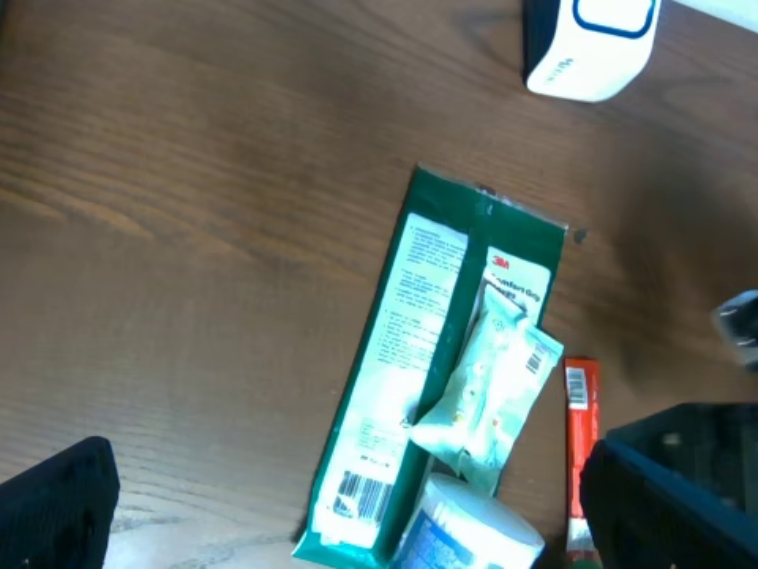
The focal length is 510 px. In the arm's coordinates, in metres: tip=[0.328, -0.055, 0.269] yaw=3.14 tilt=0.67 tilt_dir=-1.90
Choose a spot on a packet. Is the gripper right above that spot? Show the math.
Packet: at (469, 429)
Spot straight below the gripper: (244, 397)
Offset right in the image ≈ 0.150 m
Offset up in the image ≈ -0.020 m
Image right, in the arm's axes = (cos(yaw), sin(yaw)) = (cos(3.14), sin(3.14)) = (-1.000, 0.002)
Image up, in the arm's axes = (-sin(yaw), cos(yaw)) = (-0.002, -1.000)
Move = offset right · image right + offset up · image up = 0.150 · (-1.000, 0.002) + (-0.020) · (-0.002, -1.000) = (-0.150, 0.020) m
New position = tip + move = (0.328, -0.055) + (-0.150, 0.020) = (0.178, -0.035) m
Length of the move = √((-0.150)² + 0.020²) = 0.151 m
Lined up (within 0.02 m)? 0.151 ≥ 0.02, so no
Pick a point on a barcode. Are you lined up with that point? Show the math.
Barcode: at (363, 492)
Spot straight below the gripper: (244, 397)
Offset right in the image ≈ 0.084 m
Offset up in the image ≈ -0.065 m
Image right, in the arm's axes = (cos(yaw), sin(yaw)) = (cos(3.14), sin(3.14)) = (-1.000, 0.002)
Image up, in the arm's axes = (-sin(yaw), cos(yaw)) = (-0.002, -1.000)
Move = offset right · image right + offset up · image up = 0.084 · (-1.000, 0.002) + (-0.065) · (-0.002, -1.000) = (-0.084, 0.065) m
New position = tip + move = (0.328, -0.055) + (-0.084, 0.065) = (0.244, 0.010) m
Length of the move = √((-0.084)² + 0.065²) = 0.106 m
Lined up (within 0.02 m)? 0.106 ≥ 0.02, so no
